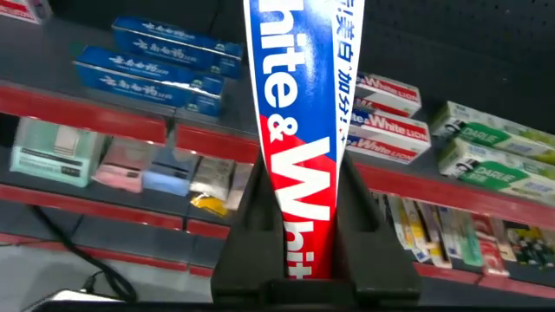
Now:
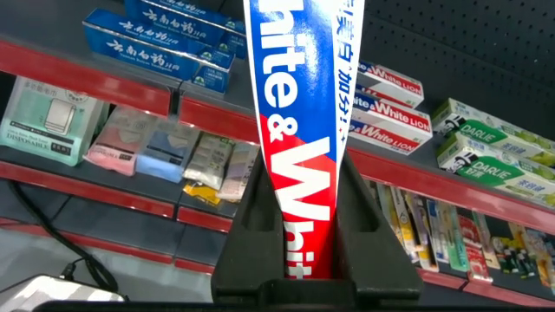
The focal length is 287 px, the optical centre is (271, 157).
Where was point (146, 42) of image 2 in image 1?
[137, 76]
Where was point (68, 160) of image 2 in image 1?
[78, 182]
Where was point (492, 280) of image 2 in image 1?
[508, 273]
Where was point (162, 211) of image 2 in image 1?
[172, 225]
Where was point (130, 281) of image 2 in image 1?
[148, 289]
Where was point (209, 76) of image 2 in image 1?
[201, 103]
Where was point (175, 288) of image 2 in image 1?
[192, 294]
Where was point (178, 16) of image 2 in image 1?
[168, 43]
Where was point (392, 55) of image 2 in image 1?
[389, 56]
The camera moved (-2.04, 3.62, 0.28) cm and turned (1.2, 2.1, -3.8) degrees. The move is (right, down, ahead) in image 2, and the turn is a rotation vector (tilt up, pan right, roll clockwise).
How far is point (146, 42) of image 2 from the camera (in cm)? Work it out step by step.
Match in image 1: (137, 76)
Lens distortion: small
Corrected for the turn = (137, 76) rotated by (-1.2, -2.1, 3.8) degrees = (130, 72)
Disparity in y = 72 - 42 = 30 px
Pixels from centre = 72 - 157 = -85 px
Depth = (focal length * move down - pixels from centre * move ahead) / disparity = (287 * 3.62 - (-85) * 0.28) / 30 = (1038.94 - (-23.8)) / 30 = 1062.74 / 30 = 35.4 cm
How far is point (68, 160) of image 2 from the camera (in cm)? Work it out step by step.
Match in image 1: (78, 182)
Lens distortion: small
Corrected for the turn = (78, 182) rotated by (-1.2, -2.1, 3.8) degrees = (61, 175)
Disparity in y = 175 - 160 = 15 px
Pixels from centre = 175 - 157 = 18 px
Depth = (focal length * move down - pixels from centre * move ahead) / disparity = (287 * 3.62 - 18 * 0.28) / 15 = (1038.94 - 5.04) / 15 = 1033.9 / 15 = 68.9 cm
